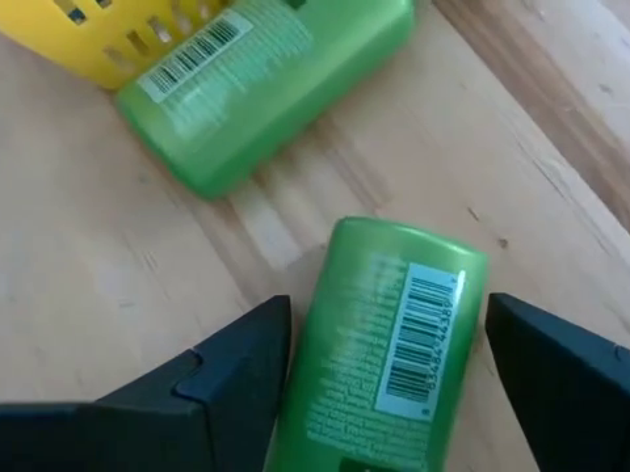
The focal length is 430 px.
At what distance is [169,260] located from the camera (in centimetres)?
12.4

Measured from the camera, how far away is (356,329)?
0.09m

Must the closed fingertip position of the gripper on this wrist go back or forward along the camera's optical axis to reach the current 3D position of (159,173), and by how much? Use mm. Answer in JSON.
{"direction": "forward", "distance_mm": 23}

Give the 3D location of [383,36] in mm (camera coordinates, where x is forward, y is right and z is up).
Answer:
(115, 19, 55)

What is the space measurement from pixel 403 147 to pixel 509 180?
3.2cm

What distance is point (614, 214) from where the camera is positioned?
11.0cm

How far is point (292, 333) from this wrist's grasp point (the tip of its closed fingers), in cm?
2.9

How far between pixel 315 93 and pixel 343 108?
0.02 meters

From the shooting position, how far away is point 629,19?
12.3cm

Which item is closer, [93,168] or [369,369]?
[369,369]

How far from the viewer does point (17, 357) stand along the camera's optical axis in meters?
0.12

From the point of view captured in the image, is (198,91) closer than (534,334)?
No

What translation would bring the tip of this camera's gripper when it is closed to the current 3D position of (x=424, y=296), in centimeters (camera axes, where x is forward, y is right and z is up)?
(-1.9, 0.2, 0.5)

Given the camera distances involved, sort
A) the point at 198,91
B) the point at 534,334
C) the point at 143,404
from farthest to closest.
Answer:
the point at 198,91 > the point at 534,334 > the point at 143,404

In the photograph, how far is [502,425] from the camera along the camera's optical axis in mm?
102

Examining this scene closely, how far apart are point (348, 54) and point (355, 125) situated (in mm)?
22

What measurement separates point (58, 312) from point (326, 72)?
0.10m

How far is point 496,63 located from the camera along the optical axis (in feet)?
0.41

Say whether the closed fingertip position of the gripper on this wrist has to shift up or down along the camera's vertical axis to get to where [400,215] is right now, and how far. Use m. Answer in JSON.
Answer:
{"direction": "up", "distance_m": 0.024}

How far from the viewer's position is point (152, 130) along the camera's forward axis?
4.17 inches

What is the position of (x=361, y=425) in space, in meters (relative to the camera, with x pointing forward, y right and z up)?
(0.085, 0.010, -0.038)

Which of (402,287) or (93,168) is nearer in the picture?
(402,287)

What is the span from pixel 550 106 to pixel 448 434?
0.317 feet

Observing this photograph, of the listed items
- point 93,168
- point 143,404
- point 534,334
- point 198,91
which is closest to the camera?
point 143,404

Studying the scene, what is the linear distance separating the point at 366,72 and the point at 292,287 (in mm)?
64

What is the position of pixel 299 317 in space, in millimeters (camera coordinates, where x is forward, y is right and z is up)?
(115, -4, -22)

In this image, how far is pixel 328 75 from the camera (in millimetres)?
110
